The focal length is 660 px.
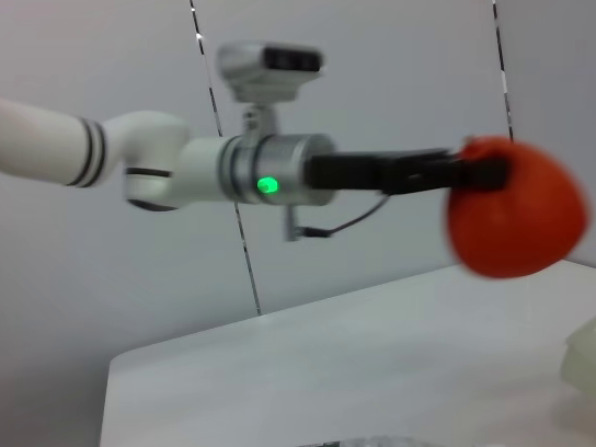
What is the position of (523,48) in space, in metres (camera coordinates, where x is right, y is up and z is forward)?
(0.287, 0.223, 0.854)

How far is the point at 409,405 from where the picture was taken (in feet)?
1.832

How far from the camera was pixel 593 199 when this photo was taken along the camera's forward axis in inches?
31.38

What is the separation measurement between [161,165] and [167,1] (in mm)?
352

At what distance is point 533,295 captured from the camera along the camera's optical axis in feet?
2.536

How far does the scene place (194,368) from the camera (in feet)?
2.454

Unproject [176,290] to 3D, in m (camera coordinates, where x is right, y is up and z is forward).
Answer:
(-0.161, -0.090, 0.881)

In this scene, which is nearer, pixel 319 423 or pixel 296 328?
pixel 319 423

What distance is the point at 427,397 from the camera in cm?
56.8

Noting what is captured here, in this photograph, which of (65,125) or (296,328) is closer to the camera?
(65,125)

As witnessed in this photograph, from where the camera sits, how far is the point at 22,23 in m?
0.785

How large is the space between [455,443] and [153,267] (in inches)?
19.69

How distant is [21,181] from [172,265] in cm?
21.0

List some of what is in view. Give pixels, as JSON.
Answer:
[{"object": "orange", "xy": [514, 221]}]

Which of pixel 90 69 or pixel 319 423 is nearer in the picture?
pixel 319 423

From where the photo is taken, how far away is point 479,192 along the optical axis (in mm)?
434

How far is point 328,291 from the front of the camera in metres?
0.927

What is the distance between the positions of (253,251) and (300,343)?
0.177 metres
